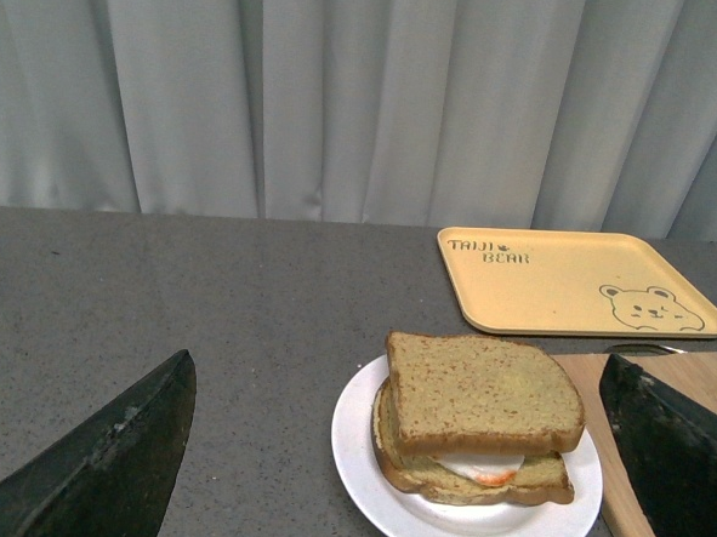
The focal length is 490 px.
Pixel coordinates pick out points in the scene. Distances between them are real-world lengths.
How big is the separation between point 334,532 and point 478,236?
49.4cm

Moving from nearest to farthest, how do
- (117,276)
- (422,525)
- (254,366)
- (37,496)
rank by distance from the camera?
(37,496), (422,525), (254,366), (117,276)

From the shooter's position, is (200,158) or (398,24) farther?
(200,158)

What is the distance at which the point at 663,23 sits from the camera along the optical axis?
0.59 m

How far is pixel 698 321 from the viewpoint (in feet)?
1.89

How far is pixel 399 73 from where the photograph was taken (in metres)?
0.61

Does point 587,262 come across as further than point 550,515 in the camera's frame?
Yes

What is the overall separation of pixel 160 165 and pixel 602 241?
0.66m

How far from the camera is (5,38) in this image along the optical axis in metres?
0.59

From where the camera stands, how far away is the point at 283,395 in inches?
16.94

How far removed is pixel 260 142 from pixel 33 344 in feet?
1.24

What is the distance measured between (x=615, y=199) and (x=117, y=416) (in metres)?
0.81

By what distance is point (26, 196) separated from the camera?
710 mm

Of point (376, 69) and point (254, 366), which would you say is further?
point (376, 69)

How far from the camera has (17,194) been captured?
0.71 m

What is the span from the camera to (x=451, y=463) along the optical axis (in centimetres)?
34.3

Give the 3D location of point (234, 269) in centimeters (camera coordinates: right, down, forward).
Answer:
(-15.6, 0.2, 60.6)

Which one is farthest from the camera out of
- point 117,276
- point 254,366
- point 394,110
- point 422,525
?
point 394,110

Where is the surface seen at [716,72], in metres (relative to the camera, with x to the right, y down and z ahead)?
(0.462, -0.254, 0.634)

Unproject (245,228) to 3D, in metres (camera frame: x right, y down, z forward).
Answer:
(-0.164, -0.058, 0.703)

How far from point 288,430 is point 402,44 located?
0.46m

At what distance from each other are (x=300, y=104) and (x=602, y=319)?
45.7 centimetres

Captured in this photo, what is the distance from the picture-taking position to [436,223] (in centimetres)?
73.5
